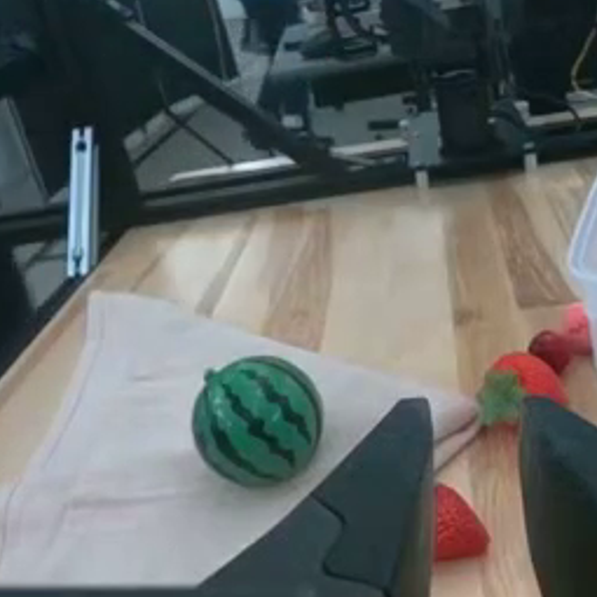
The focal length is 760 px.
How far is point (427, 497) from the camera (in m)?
0.081
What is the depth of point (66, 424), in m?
0.453
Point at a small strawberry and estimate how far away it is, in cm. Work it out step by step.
Position in the image: (460, 527)
Endpoints: (460, 559), (462, 498)
Apparent size = √((462 - 460)² + (559 - 498)²) = 61 px
Actual size ≈ 2.4 cm
Distance from the camera = focal length · actual size / apparent size = 760 · 2.4 / 61 = 29.9 cm
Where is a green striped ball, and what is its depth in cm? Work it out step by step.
Position in the image: (256, 410)
Endpoints: (193, 421), (321, 421)
Apparent size = 321 - 193 = 128 px
Actual size ≈ 6.0 cm
Distance from the camera = focal length · actual size / apparent size = 760 · 6.0 / 128 = 35.6 cm
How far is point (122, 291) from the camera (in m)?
0.639
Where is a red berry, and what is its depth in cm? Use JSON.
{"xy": [549, 345], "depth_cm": 42.6}
